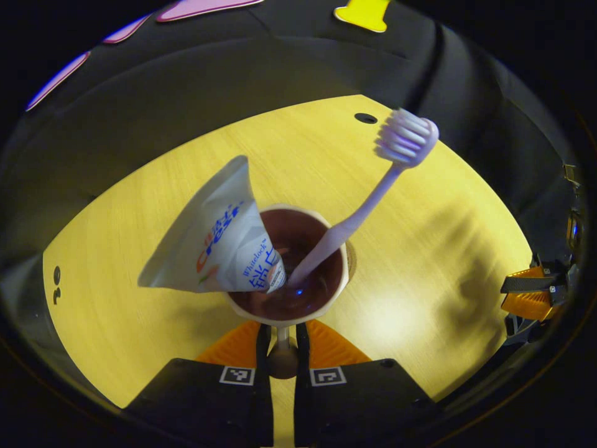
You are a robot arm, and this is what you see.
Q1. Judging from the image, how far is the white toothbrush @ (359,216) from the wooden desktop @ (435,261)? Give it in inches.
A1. 7.9

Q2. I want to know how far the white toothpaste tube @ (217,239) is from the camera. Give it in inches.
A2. 2.4

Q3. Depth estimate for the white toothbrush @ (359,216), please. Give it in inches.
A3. 3.8

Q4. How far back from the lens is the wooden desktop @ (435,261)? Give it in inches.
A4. 8.4

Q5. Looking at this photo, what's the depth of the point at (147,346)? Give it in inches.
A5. 5.8

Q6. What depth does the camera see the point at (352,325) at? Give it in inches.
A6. 7.1

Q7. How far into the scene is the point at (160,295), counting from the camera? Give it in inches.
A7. 7.4

